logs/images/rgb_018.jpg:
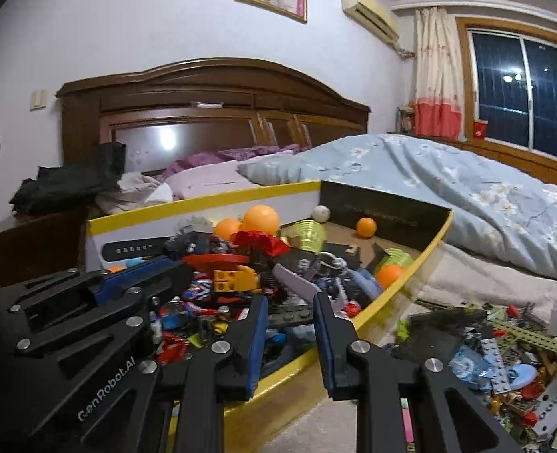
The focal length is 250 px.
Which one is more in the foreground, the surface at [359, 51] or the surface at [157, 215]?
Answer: The surface at [157, 215].
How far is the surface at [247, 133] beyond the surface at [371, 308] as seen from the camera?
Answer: Around 0.984 metres.
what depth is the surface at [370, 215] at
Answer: Around 0.484 metres.
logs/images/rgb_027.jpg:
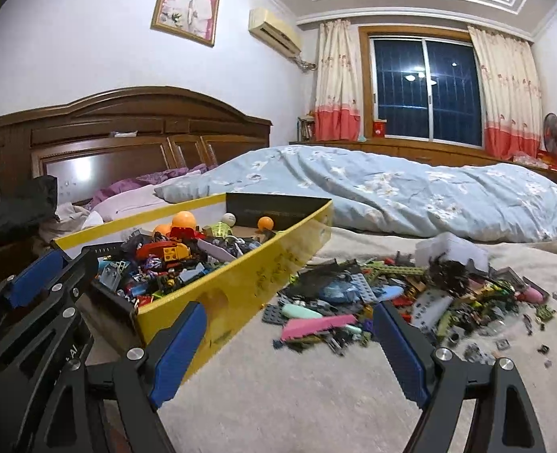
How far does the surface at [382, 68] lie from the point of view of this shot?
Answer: Around 2.362 metres.
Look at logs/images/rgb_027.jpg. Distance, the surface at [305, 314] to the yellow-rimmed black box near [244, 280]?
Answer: Around 0.080 metres.
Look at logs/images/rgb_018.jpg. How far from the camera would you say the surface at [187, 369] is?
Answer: Around 0.063 metres.
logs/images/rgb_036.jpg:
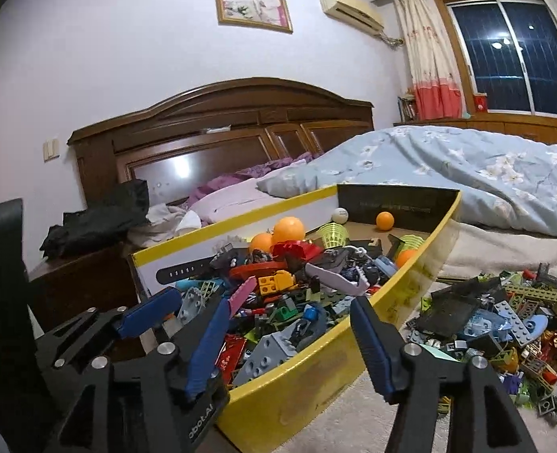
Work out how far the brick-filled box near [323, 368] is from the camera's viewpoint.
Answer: Around 0.129 metres.
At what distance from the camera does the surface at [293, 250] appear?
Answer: Around 0.249 metres.
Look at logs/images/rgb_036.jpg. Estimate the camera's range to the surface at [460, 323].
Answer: Around 0.170 metres.
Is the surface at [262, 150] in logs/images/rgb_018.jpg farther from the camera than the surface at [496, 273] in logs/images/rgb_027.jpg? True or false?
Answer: True.
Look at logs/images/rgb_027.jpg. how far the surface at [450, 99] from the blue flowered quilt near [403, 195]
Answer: Around 2.576 metres.
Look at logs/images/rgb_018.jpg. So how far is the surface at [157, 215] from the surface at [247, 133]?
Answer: Around 0.888 metres.
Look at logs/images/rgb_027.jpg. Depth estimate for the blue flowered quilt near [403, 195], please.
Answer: Around 0.645 metres.
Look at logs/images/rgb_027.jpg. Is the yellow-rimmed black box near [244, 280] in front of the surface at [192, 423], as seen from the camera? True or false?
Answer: False.
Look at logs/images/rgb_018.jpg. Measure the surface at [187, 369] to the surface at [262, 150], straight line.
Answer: Around 1.101 metres.
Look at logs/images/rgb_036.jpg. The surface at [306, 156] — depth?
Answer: Around 1.274 metres.
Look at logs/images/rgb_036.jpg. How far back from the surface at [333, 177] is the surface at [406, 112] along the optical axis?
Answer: Around 1.435 metres.
